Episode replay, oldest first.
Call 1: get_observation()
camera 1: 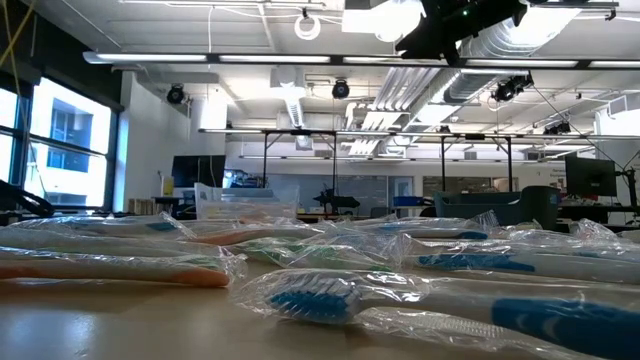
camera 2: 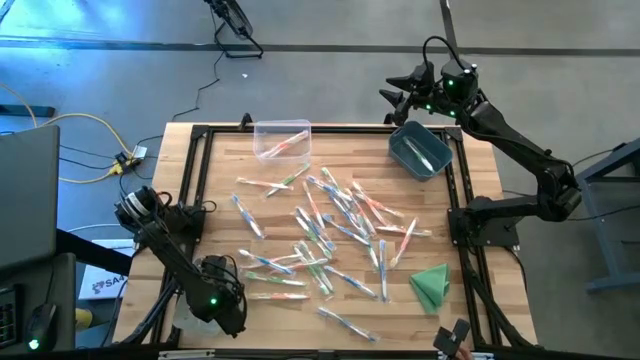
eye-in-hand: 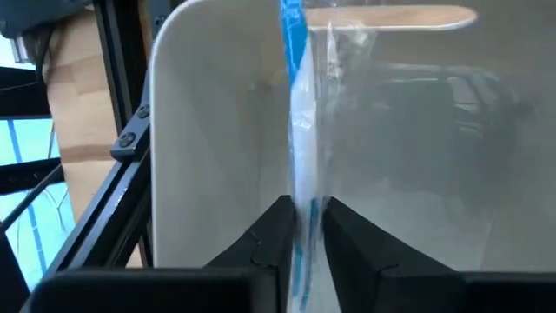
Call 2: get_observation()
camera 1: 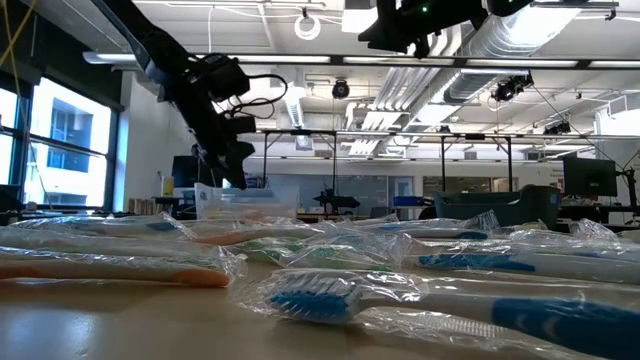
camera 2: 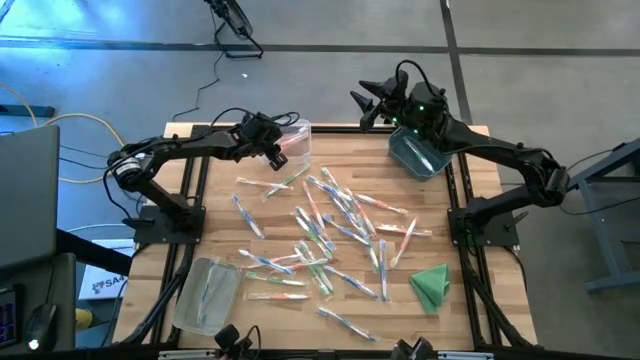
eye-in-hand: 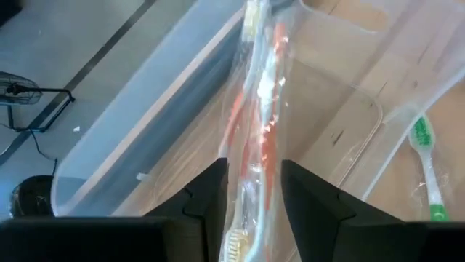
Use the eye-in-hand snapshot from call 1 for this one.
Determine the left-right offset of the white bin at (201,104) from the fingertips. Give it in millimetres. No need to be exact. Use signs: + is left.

+46

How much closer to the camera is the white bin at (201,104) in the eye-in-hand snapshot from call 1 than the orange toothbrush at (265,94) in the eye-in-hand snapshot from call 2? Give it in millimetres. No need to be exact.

30

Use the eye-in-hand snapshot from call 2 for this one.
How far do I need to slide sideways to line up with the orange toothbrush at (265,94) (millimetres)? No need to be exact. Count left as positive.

-11

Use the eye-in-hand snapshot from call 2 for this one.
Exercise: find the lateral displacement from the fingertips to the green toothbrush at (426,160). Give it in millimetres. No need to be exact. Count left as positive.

-123

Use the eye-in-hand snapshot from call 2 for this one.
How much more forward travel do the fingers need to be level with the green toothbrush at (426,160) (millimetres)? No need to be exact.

49

